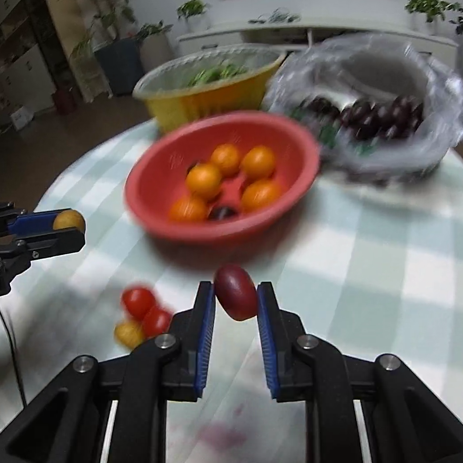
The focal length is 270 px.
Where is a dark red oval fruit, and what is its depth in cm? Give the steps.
Pixel: (234, 288)
Edges: (223, 265), (249, 318)
Apparent size = sqrt((249 - 223)^2 + (318 - 265)^2) = 59 px
True size ≈ 2.7 cm
Depth = focal length * true size / apparent size = 270 * 2.7 / 59 = 12.4 cm
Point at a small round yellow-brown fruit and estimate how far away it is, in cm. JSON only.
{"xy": [128, 332], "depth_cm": 19.2}
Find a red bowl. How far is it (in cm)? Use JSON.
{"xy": [155, 184], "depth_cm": 29.3}
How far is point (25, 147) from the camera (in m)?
2.133
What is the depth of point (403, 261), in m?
0.209
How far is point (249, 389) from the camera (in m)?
0.167
